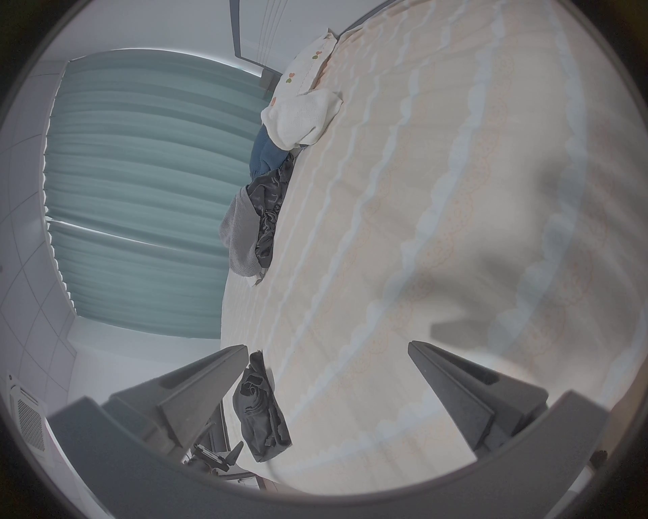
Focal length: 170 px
In camera coordinates, pixel (x=408, y=279) has a depth of 12.0 centimeters.
The depth of pixel (x=202, y=280) is 176.3 centimeters.
A string stretched from pixel (x=183, y=153) to pixel (x=215, y=293) would measure 157.4 centimeters.
Pixel (x=202, y=280) and pixel (x=408, y=279) sit about 220.1 centimeters from each other.
